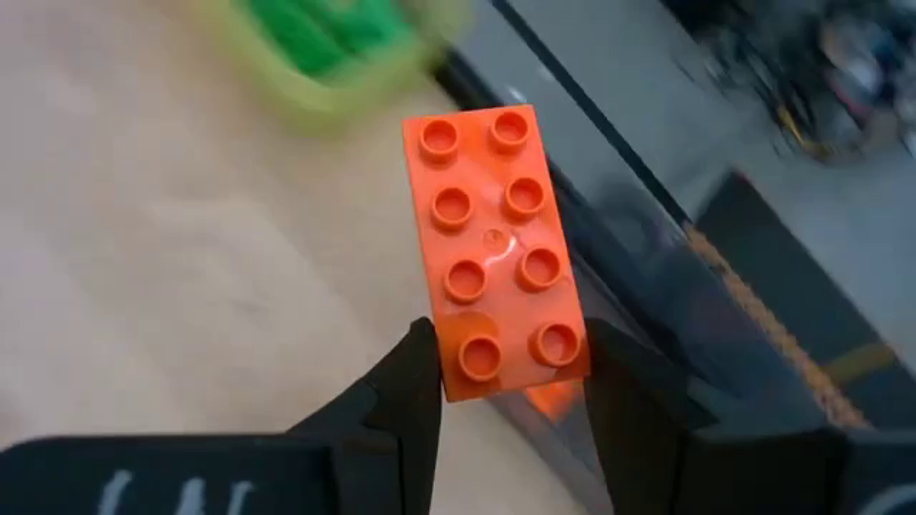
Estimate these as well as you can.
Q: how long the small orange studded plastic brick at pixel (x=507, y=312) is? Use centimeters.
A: Roughly 6.0 cm at its longest.
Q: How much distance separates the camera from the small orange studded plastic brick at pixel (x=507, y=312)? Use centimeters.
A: 9.4 cm.
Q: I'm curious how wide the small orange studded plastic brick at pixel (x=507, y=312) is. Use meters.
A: Around 0.030 m, I'd say.
